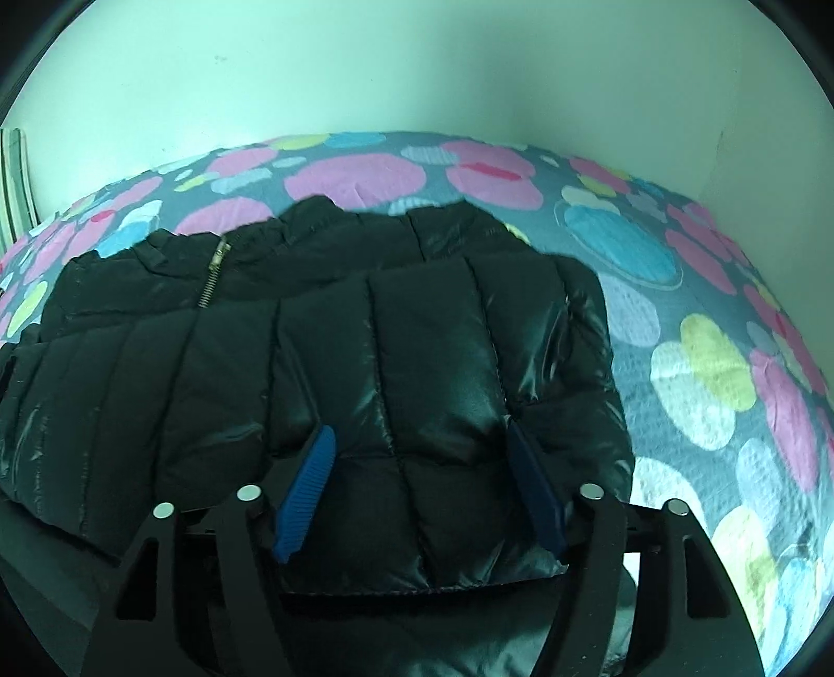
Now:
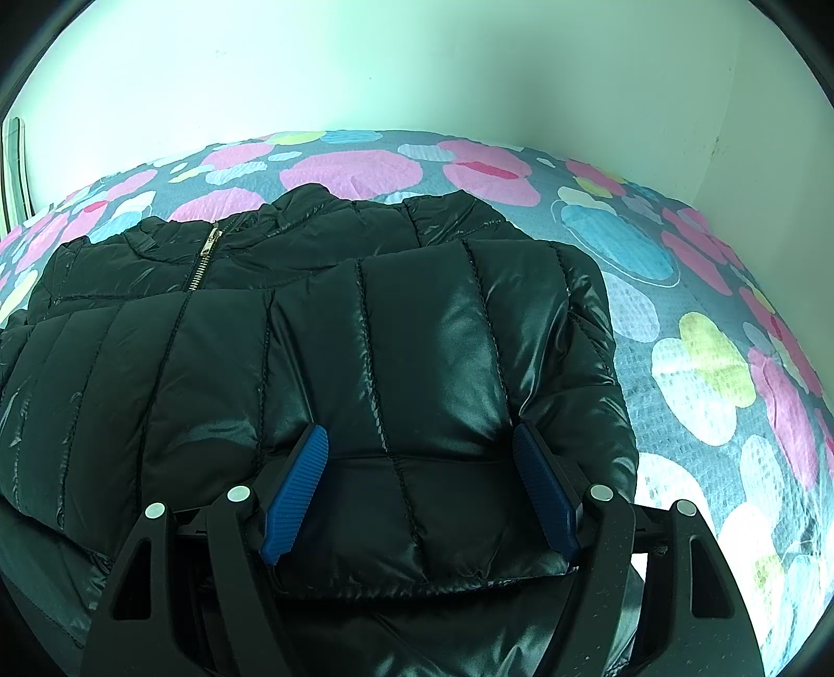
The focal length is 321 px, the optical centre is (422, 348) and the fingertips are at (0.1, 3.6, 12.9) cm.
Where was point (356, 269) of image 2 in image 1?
[362, 283]
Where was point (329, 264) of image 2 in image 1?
[334, 277]
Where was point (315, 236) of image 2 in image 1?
[320, 249]
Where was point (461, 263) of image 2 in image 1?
[463, 277]
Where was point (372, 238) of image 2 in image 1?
[376, 250]
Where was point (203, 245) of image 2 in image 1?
[212, 259]
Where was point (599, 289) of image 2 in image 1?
[597, 299]
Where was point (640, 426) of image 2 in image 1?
[637, 432]
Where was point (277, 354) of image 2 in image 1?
[283, 363]
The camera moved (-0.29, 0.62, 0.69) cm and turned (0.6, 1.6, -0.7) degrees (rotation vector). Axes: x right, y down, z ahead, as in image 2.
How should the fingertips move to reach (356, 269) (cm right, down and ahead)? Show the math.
In image 1: (362, 283)
Lens distortion: too large to triangulate
Estimated depth ~ 13.7 cm
Right of the camera ~ -2.9 cm
Down from the camera ~ -3.5 cm
From the fingertips = (right, down, depth) - fingertips = (-2.9, -3.5, 13.7) - (0.1, 3.6, 12.9) = (-3.0, -7.1, 0.8) cm
Would the fingertips close on that exact spot? no
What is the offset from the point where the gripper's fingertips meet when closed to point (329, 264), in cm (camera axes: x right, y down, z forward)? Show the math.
In image 1: (334, 277)
Lens distortion: small
Without the rotation = (334, 277) rotated by (-0.6, -1.6, 0.7) degrees = (325, 279)
Parallax in y = 279 - 264 = 15 px
Pixels from centre = 279 - 348 = -69 px
Depth = (focal length * move down - pixels from centre * move ahead) / parallax = (321 * 0.62 - (-69) * 0.69) / 15 = (199.02 - (-47.61)) / 15 = 246.63 / 15 = 16.4 cm
Right of the camera ~ -5.1 cm
Down from the camera ~ -4.5 cm
From the fingertips = (right, down, depth) - fingertips = (-5.1, -4.5, 16.4) - (0.1, 3.6, 12.9) = (-5.2, -8.1, 3.5) cm
Would the fingertips close on that exact spot? no
